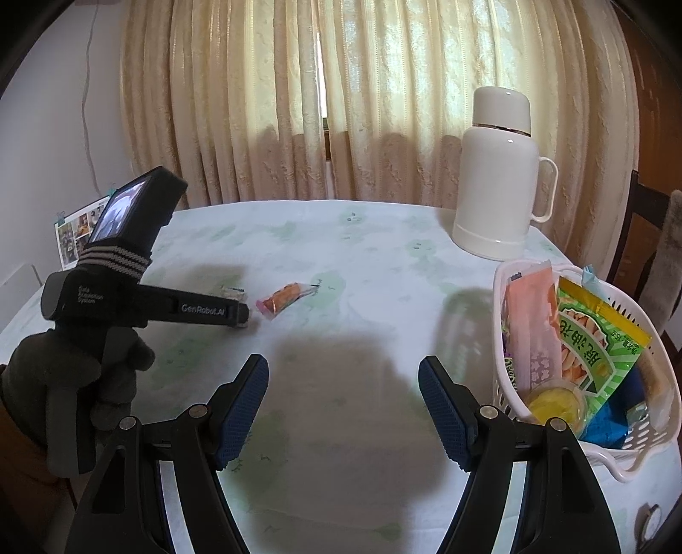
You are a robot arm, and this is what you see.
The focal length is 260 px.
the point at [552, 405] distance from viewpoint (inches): 3.7
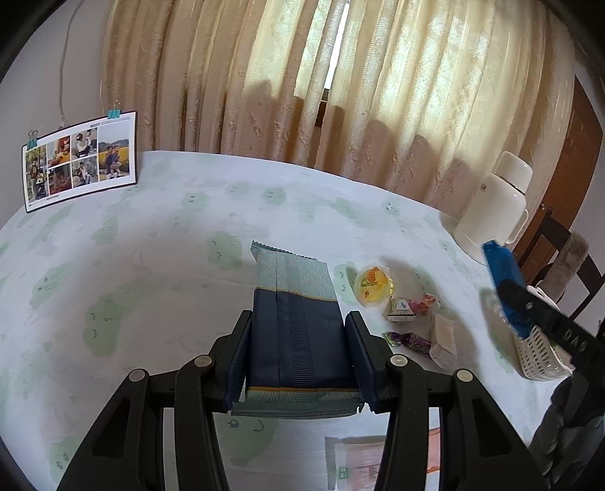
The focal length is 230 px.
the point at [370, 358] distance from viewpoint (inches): 3.1
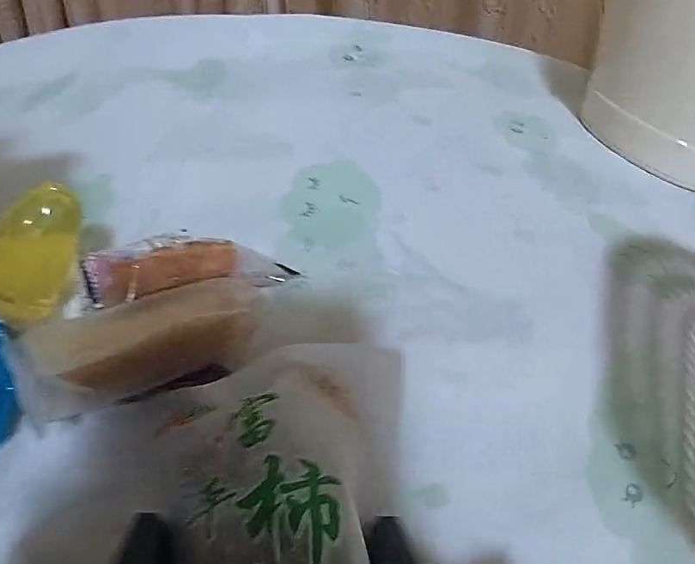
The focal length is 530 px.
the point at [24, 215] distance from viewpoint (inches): 6.0
